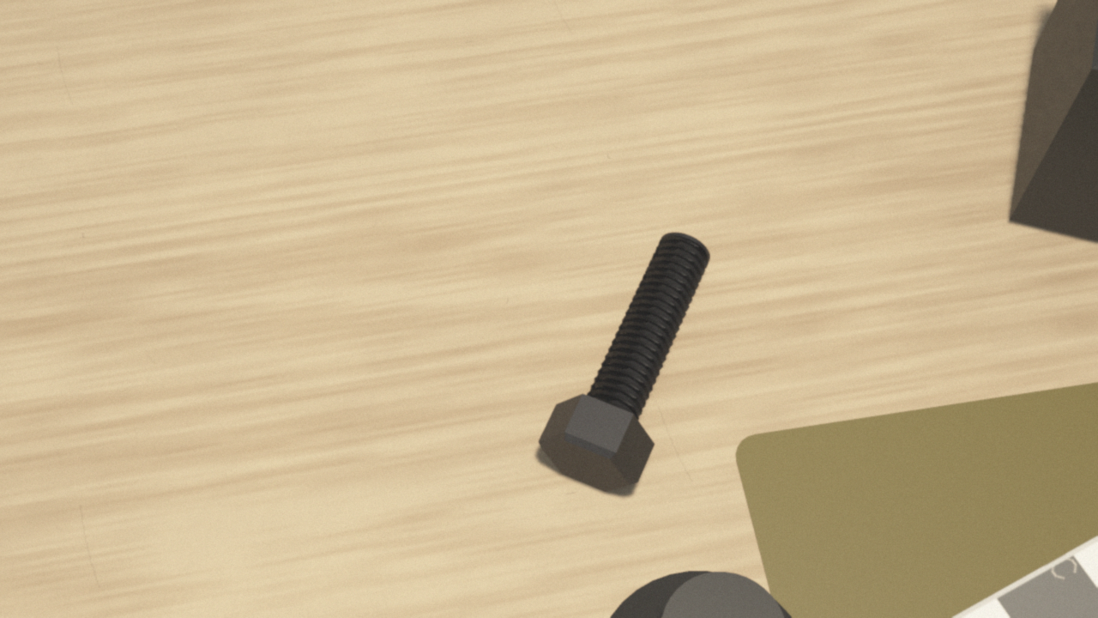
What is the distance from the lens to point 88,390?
51.6cm

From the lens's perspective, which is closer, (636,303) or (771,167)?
(636,303)

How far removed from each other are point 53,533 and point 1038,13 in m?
0.43

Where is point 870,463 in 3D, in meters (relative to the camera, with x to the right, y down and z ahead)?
(0.111, 0.053, 0.510)

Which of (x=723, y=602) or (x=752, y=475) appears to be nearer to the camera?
(x=723, y=602)

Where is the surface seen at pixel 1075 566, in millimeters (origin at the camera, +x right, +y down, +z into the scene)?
(74, 36, 207)

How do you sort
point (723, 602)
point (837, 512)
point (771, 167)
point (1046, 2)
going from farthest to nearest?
point (1046, 2) > point (771, 167) > point (837, 512) > point (723, 602)

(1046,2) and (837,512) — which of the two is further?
(1046,2)

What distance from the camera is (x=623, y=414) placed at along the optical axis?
1.584ft

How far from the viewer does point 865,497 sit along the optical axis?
0.50 m

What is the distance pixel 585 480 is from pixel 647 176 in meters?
0.13

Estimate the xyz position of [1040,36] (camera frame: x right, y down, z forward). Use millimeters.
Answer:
(196, -109, 591)

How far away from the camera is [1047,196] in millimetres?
542

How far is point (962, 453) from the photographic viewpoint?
51.3 centimetres

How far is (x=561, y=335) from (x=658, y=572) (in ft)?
0.31

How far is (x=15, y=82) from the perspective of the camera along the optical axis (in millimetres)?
581

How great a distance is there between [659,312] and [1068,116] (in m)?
0.15

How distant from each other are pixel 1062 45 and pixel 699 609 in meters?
0.29

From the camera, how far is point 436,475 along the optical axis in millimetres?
504

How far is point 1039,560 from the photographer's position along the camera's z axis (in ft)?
1.62

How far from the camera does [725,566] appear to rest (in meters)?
0.49

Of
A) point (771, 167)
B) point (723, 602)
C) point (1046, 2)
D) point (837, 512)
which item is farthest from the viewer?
point (1046, 2)

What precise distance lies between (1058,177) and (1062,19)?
66 millimetres
